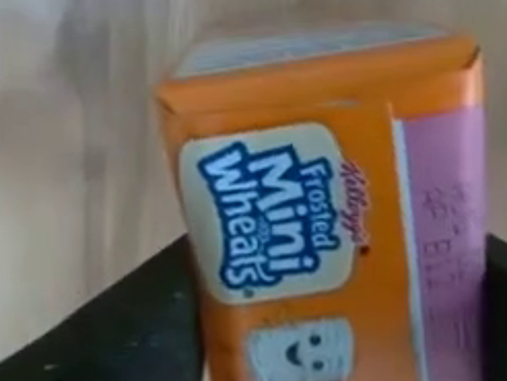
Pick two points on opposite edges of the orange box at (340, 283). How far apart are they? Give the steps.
Actual size ~ 3.8 cm
Edges: (202, 296), (483, 271)
Apparent size = sqrt((483 - 202)**2 + (296 - 271)**2) = 282 px
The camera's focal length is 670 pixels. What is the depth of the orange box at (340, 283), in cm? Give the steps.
Distance = focal length * actual size / apparent size = 670 * 3.8 / 282 = 9.0 cm
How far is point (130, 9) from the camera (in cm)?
23.8
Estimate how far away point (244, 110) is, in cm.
8.4
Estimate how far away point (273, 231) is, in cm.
8.7
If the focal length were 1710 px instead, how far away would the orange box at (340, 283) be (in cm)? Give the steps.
Distance = focal length * actual size / apparent size = 1710 * 3.8 / 282 = 23.0 cm
